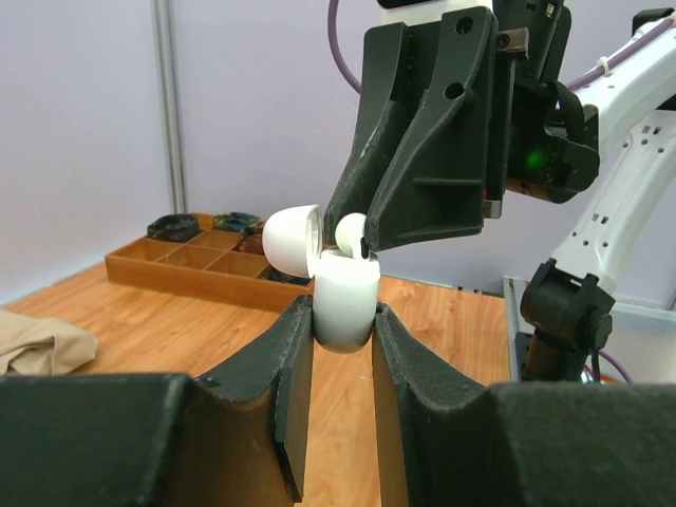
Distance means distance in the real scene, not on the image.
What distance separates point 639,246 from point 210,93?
0.86m

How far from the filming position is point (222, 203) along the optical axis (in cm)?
93.5

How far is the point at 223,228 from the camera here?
80.2 cm

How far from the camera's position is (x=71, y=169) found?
0.69 meters

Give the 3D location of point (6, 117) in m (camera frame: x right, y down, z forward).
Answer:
(-0.484, -0.200, 0.584)

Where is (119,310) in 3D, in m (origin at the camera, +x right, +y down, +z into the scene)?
(-0.333, 0.078, 0.607)

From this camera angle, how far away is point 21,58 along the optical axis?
1.934ft

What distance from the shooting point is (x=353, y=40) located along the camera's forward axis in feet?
2.42

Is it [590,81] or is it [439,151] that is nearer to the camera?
[439,151]

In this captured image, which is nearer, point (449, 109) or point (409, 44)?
point (449, 109)

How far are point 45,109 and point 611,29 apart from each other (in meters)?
0.88

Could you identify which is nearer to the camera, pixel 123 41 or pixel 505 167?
pixel 505 167

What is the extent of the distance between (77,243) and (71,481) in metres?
0.84

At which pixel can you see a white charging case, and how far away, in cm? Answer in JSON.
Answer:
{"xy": [346, 301], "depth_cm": 12.0}

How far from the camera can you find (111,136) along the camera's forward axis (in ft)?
2.48

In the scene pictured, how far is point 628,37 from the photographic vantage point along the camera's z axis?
617 mm

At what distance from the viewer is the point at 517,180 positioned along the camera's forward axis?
30.4 centimetres
